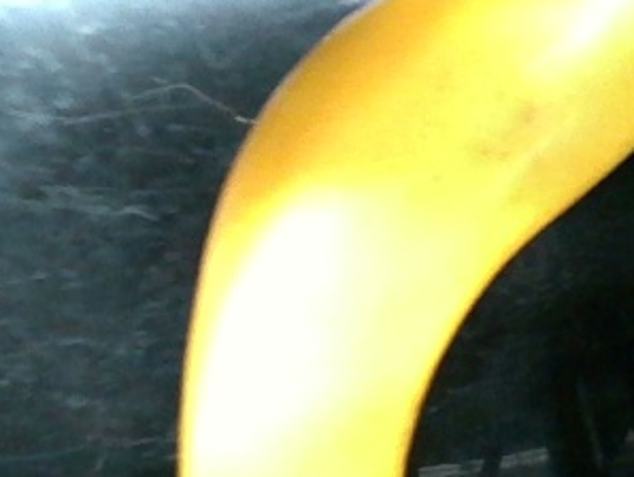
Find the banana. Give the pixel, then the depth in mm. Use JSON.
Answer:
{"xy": [371, 358], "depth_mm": 106}

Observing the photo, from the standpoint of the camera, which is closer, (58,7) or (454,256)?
(454,256)

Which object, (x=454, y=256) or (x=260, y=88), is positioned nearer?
(x=454, y=256)

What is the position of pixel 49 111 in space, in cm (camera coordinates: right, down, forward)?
(-4.2, -2.0, 13.9)

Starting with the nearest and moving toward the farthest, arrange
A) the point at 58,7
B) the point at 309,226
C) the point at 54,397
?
the point at 309,226 → the point at 58,7 → the point at 54,397

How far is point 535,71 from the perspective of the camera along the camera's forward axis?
0.097m

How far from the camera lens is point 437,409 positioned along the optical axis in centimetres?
14.7

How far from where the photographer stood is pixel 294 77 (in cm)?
11.2

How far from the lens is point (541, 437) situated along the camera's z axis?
0.481 feet

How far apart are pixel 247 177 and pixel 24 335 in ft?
0.212

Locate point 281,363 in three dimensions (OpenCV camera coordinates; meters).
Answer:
(-0.004, 0.016, 0.105)

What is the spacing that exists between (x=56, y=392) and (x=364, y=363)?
0.234ft

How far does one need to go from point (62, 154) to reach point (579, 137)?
8.4 cm

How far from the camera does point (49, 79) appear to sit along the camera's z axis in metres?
0.137

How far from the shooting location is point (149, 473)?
15.8cm

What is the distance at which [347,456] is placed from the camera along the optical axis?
0.360ft

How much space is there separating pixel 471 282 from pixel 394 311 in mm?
11

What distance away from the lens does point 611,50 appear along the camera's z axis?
3.82 inches
